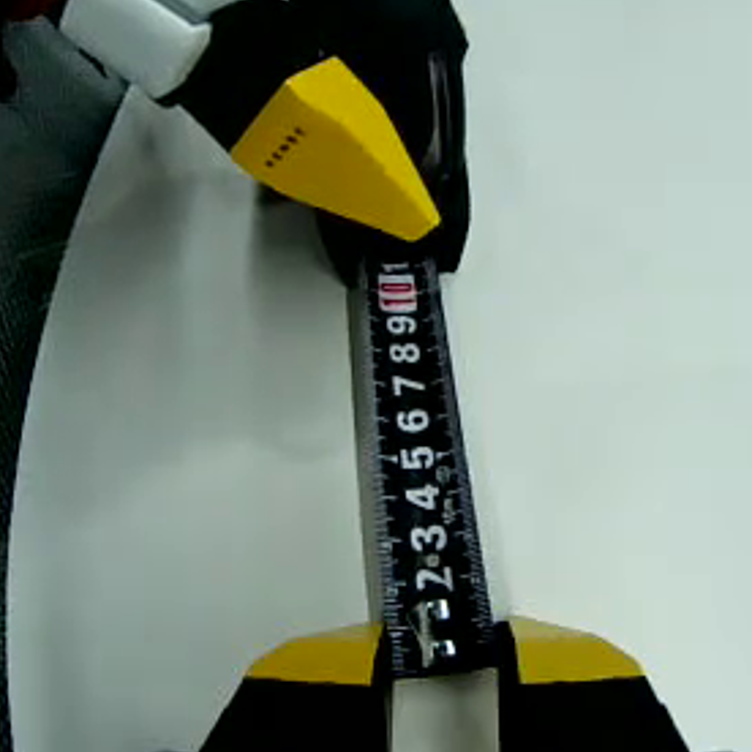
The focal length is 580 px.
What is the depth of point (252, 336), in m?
0.17
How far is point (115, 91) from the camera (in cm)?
25.3
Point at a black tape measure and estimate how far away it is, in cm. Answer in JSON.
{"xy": [426, 557], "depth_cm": 12.1}
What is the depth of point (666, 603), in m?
0.12
